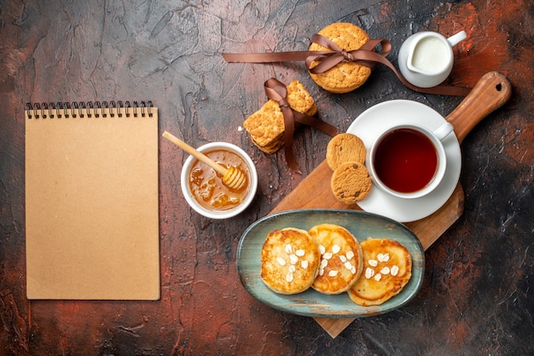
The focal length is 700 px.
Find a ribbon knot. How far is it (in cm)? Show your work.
Location: (293, 119)
Edges: (271, 77), (300, 172)
Apparent size = √((300 - 271)² + (172 - 77)²) = 99 px
Real size ≈ 11.3 cm
Distance from the camera = focal length × real size / apparent size = 700 × 11.3 / 99 = 79.9 cm
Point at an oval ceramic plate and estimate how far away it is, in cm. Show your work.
Location: (312, 296)
Edges: (237, 262), (423, 261)
Apparent size = √((423 - 237)² + (262 - 261)²) = 186 px
Real size ≈ 20.8 cm
Distance from the camera = focal length × real size / apparent size = 700 × 20.8 / 186 = 78.3 cm
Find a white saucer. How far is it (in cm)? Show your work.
Location: (390, 120)
Edges: (392, 100), (421, 218)
Apparent size = √((421 - 392)² + (218 - 100)²) = 122 px
Real size ≈ 13.4 cm
Distance from the camera = focal length × real size / apparent size = 700 × 13.4 / 122 = 76.9 cm
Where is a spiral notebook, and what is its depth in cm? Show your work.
Location: (91, 202)
Edges: (89, 103), (93, 299)
Apparent size = √((93 - 89)² + (299 - 103)²) = 196 px
Real size ≈ 23.7 cm
Distance from the camera = focal length × real size / apparent size = 700 × 23.7 / 196 = 84.6 cm
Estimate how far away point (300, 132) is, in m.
0.834
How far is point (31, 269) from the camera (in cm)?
86.1
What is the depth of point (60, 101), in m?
0.862
